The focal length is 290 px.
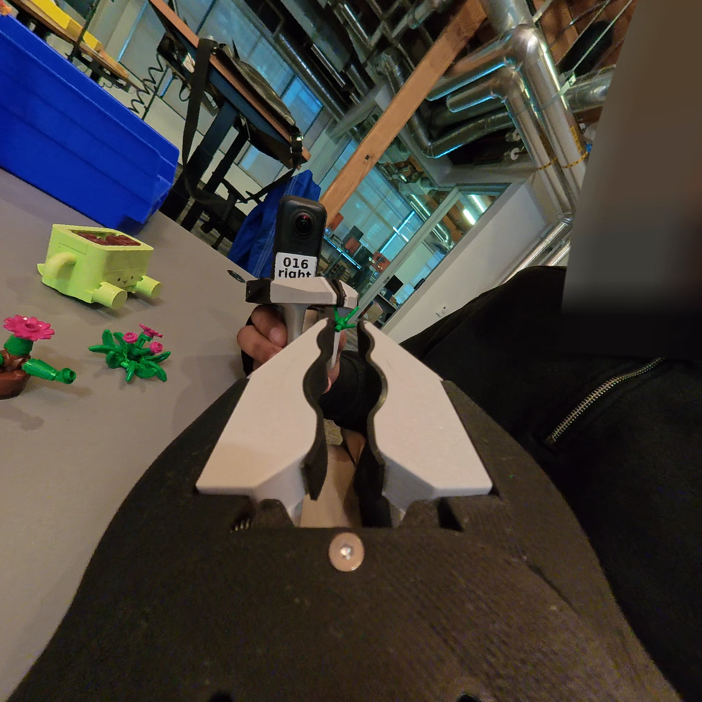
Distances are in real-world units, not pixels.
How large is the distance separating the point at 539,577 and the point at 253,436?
0.208ft

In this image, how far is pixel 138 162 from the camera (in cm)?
29.9

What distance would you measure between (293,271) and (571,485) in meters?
0.288

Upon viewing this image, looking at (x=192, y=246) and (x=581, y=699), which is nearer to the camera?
(x=581, y=699)

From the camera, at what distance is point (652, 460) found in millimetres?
193

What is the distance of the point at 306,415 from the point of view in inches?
3.21

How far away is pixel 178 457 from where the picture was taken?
0.070 m

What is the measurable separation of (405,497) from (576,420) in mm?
232

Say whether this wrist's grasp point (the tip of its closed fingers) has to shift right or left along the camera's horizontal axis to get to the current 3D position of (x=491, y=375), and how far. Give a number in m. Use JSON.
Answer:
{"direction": "right", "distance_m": 0.141}

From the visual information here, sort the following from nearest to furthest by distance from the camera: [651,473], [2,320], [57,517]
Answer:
[57,517], [2,320], [651,473]

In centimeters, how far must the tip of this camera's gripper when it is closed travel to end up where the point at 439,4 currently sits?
329.5

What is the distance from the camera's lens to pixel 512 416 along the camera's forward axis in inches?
10.50

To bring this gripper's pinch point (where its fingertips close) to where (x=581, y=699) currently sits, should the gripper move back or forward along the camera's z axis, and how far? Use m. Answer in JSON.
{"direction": "back", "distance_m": 0.116}

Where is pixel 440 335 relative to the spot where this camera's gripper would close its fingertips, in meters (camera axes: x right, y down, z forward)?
(0.118, -0.006, 0.236)

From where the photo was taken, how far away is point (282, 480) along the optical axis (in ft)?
0.216

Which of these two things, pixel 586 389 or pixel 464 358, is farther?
pixel 464 358

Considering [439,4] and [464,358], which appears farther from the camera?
[439,4]

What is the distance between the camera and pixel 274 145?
1788mm

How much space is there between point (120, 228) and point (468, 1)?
332.9 cm

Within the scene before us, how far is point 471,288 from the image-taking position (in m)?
3.179

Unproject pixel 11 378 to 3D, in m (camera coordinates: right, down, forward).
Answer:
(-0.149, 0.012, 0.130)

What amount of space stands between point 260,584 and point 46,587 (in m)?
0.111

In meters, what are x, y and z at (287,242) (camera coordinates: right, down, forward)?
(-0.059, -0.100, 0.273)

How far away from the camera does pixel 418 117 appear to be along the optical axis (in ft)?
11.454

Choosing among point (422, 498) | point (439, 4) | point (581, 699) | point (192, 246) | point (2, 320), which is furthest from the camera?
point (439, 4)

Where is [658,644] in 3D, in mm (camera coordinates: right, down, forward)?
(158, 151, 151)

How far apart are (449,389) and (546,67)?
2841mm
